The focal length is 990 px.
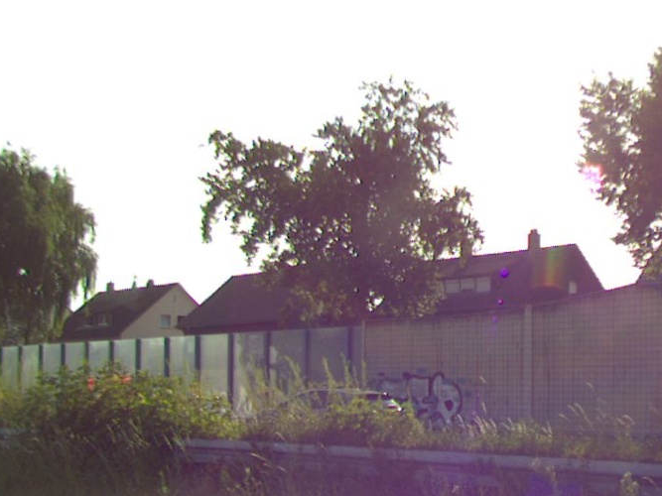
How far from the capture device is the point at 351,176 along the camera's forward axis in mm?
37223

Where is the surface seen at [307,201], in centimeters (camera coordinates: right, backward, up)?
(-74, -3556, 153)

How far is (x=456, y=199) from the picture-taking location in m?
39.6

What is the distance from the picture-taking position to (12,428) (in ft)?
54.9

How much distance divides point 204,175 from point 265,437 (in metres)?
25.7

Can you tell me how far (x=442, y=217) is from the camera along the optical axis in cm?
3888

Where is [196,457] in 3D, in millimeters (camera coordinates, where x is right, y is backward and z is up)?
(-1653, -12532, -2554)

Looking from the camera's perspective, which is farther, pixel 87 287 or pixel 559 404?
pixel 87 287

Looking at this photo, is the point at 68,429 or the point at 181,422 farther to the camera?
the point at 68,429

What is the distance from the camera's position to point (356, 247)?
36.1 metres

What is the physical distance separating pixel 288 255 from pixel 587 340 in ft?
59.0

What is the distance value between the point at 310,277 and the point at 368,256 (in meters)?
2.43

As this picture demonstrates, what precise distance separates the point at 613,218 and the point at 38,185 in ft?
130

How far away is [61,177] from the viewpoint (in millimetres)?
61457

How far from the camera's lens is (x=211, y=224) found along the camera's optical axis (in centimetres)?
3727

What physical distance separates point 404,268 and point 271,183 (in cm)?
555

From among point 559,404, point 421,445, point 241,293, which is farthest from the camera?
point 241,293

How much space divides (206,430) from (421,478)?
11.9 ft

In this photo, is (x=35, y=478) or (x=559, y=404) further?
(x=559, y=404)

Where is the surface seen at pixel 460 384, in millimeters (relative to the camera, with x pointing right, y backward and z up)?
(3395, -25517, -3436)

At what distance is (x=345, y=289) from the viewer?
122 ft

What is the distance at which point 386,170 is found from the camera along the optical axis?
37.3 metres

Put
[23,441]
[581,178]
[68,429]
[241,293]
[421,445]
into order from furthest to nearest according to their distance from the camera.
[241,293], [581,178], [23,441], [68,429], [421,445]
